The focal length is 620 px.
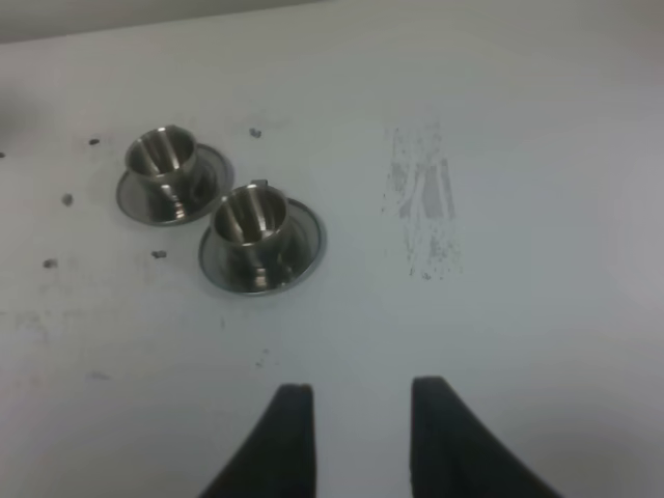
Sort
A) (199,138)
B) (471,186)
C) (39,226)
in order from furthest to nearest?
(199,138) → (39,226) → (471,186)

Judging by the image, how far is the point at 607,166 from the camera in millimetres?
494

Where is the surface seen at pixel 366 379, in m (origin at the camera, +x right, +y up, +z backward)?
(0.024, -0.082, -0.404)

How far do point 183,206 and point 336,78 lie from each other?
209mm

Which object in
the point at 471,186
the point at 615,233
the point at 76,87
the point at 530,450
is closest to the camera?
the point at 530,450

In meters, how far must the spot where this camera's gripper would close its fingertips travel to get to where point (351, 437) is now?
0.273

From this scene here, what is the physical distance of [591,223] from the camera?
0.460 meters

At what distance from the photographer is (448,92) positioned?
1.890 feet

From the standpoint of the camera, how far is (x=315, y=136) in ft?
1.841

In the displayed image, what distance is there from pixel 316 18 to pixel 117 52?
221 mm

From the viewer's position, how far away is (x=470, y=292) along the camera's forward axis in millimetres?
436

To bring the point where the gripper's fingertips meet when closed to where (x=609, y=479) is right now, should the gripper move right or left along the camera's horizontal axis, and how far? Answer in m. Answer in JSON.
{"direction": "right", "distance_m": 0.044}

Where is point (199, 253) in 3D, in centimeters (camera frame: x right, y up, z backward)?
(-10.0, 0.0, -48.1)

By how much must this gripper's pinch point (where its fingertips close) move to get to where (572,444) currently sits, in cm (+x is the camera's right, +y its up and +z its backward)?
(13.5, -7.9, -24.3)

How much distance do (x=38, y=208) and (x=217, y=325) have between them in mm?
218

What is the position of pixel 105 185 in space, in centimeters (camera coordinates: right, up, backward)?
(-19.8, 6.0, -55.5)

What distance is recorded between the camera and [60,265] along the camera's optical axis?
0.500 m

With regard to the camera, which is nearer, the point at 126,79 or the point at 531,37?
the point at 531,37

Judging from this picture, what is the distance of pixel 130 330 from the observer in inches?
17.76

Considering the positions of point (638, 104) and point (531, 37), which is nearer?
point (638, 104)

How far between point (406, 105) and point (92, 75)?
1.110ft

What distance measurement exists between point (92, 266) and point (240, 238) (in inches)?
4.97

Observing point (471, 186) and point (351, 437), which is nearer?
point (351, 437)

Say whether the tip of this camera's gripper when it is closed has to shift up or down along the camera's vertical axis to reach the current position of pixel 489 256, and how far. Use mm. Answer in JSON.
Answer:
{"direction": "up", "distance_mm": 28}

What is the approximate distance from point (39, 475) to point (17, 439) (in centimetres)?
37.1

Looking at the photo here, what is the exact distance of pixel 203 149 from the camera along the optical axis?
0.559 meters

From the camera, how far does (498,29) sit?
62.7cm
